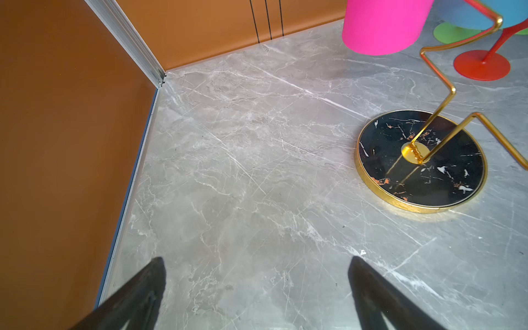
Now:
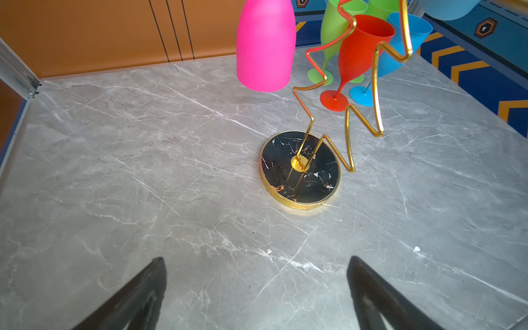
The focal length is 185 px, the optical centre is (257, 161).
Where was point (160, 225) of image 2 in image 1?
[249, 200]
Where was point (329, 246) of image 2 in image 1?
[455, 268]
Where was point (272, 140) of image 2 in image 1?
[375, 122]
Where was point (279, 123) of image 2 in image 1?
[385, 101]
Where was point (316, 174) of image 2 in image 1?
[442, 169]
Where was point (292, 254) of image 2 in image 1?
[394, 263]
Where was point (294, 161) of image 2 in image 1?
[405, 149]
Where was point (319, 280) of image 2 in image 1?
[436, 307]
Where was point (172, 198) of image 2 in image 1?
[259, 176]
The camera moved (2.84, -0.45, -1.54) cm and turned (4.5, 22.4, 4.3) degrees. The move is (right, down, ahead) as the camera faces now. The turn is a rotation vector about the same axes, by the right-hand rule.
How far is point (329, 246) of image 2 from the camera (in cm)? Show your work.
In image 1: (455, 268)
Lens distortion: small, but non-square pixels can throw off triangulation
Depth by eye ≈ 30.2 cm
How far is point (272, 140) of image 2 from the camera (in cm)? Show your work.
In image 1: (375, 122)
Lens distortion: small
Without the rotation = (375, 122) rotated by (-4.5, -22.4, -4.3) degrees = (287, 137)
Disparity in x = 287 − 272 = 15 px
Pixels from centre = 287 − 257 = 30 px
Depth = (focal length × move right − pixels from centre × move ahead) / disparity = (185 × 2.84 − 30 × (-1.54)) / 15 = (525.4 − (-46.2)) / 15 = 571.6 / 15 = 38.1 cm
